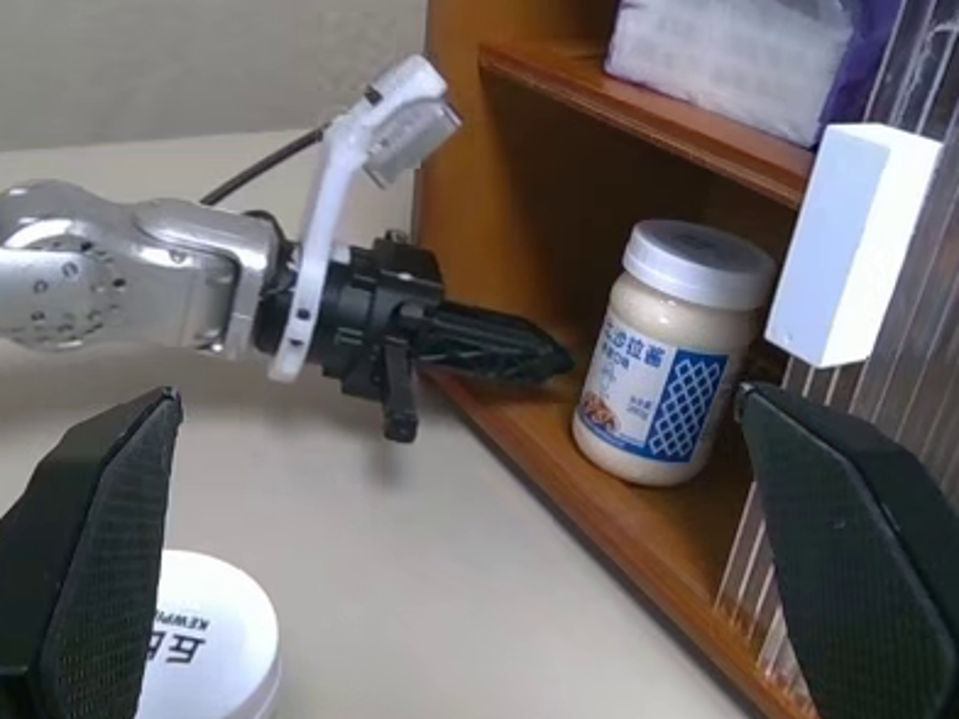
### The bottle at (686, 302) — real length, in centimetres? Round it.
10 centimetres

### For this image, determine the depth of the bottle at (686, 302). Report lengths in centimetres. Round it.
34 centimetres

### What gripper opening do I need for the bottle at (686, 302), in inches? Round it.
2 inches

